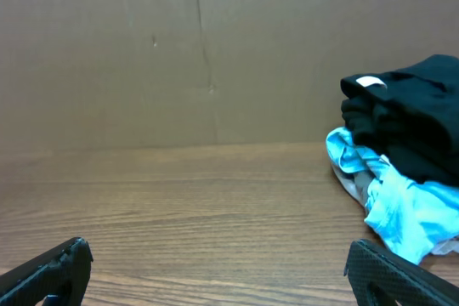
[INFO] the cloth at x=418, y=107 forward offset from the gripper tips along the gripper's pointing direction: 20.6 cm
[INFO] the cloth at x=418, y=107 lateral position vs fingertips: 20.5 cm right
